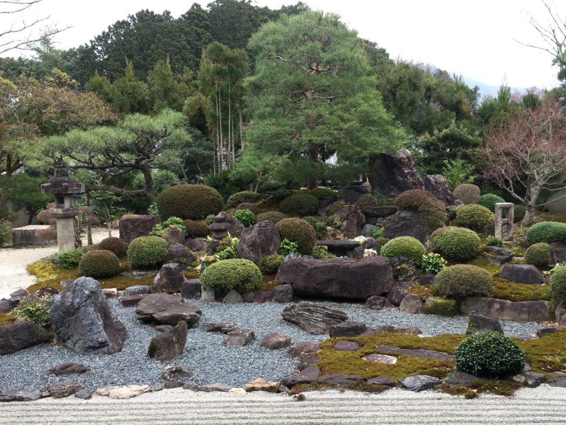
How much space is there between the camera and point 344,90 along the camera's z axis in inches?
712

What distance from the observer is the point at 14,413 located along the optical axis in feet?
19.6

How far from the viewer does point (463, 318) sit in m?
10.2

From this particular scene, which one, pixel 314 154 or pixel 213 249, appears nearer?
pixel 213 249

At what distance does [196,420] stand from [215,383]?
117 cm

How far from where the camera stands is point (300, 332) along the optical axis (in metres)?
9.23

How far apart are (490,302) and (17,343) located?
851 cm

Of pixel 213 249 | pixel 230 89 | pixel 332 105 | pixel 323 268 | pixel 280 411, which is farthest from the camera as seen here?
pixel 230 89

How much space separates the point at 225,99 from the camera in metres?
24.0

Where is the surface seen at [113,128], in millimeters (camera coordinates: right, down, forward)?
(-6137, -3017, 19282)

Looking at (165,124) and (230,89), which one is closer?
(165,124)

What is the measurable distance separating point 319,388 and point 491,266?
7696 millimetres

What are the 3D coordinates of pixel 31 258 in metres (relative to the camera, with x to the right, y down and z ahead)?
(-8.16, 1.50, 17.33)

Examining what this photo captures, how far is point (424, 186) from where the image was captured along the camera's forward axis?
17416 millimetres

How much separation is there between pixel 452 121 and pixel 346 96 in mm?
7861

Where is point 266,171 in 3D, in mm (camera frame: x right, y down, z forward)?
(-643, -1576, 20403)

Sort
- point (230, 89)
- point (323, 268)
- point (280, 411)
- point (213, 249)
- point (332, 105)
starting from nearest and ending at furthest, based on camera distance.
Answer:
point (280, 411)
point (323, 268)
point (213, 249)
point (332, 105)
point (230, 89)

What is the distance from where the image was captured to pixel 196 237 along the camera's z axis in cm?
1568

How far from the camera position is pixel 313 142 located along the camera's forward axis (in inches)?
697

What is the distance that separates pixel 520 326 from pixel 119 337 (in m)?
7.09

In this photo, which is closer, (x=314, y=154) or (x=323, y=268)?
(x=323, y=268)

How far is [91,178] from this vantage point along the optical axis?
21.6 metres

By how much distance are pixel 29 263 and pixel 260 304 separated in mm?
8951
